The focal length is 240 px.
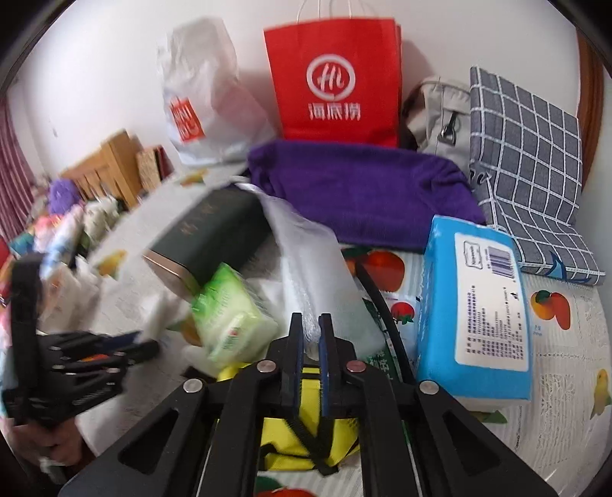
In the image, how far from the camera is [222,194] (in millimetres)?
247

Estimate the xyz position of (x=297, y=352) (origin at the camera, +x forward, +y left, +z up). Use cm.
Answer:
(8.5, 0.5, -3.5)

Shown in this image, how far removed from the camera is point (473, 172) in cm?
26.2

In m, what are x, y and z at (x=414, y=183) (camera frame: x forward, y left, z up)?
(0.318, -0.156, 0.115)

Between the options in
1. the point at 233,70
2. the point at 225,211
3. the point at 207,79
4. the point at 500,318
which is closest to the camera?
the point at 500,318

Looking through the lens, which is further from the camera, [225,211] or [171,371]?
[225,211]

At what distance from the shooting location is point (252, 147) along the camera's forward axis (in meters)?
0.392

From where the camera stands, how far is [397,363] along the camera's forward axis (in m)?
0.155

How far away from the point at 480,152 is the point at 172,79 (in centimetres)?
53.6

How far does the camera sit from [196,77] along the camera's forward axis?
0.287m

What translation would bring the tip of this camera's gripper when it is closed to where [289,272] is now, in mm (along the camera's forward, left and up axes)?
(46, 17, 27)

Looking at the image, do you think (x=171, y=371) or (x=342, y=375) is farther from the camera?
(x=171, y=371)

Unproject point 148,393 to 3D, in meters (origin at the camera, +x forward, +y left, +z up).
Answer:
(0.158, 0.156, -0.128)

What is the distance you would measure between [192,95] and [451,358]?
0.505 meters

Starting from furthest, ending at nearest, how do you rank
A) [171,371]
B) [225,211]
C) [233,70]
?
[233,70], [225,211], [171,371]

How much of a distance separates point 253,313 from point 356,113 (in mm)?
372

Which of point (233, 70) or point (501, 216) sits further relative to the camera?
point (233, 70)

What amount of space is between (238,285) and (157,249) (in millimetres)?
106

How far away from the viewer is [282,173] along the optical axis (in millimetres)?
380

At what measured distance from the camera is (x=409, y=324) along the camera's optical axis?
18.9 centimetres

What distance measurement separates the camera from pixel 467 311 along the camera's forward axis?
0.130 meters

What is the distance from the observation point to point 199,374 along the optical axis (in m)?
0.171

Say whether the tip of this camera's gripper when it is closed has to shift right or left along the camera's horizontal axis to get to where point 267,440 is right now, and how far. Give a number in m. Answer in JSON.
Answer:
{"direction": "left", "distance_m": 0.028}

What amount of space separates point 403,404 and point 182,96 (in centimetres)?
50.9

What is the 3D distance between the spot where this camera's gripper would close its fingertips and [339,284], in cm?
5.1

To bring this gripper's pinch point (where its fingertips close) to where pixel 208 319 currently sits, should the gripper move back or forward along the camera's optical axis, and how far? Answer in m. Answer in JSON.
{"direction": "forward", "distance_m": 0.038}

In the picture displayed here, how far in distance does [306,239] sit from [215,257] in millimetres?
87
